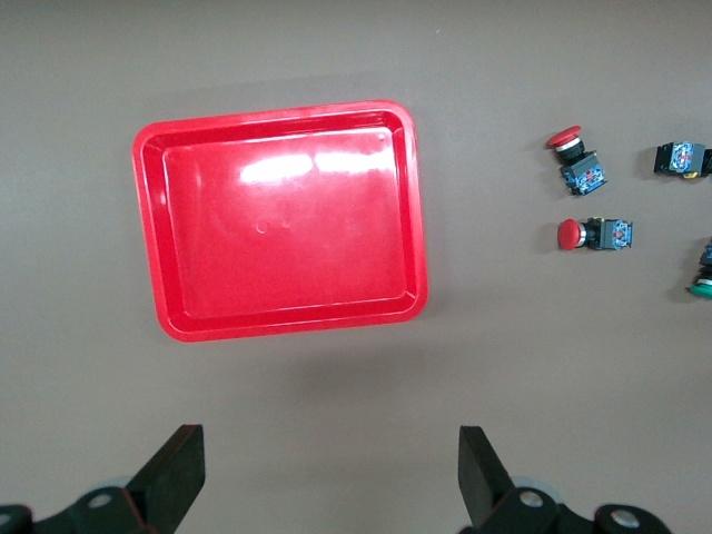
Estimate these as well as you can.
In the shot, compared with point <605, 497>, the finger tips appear higher.
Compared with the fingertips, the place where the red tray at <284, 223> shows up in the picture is higher.
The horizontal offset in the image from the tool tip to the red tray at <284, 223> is 0.08 m left.
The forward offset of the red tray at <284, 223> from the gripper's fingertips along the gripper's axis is 0.38 m.
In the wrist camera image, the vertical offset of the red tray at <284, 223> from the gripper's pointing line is 0.09 m up.
